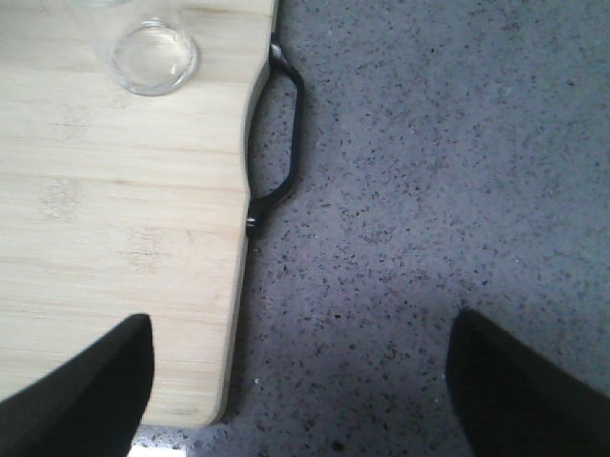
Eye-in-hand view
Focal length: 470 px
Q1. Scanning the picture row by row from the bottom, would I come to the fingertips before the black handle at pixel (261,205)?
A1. Yes.

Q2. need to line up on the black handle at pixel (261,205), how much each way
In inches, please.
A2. It needs 0.8 inches left and 0.0 inches up.

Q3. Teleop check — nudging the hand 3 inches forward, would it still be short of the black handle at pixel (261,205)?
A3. Yes

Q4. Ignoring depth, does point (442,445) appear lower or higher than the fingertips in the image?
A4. In the image, point (442,445) appears lower than the fingertips.

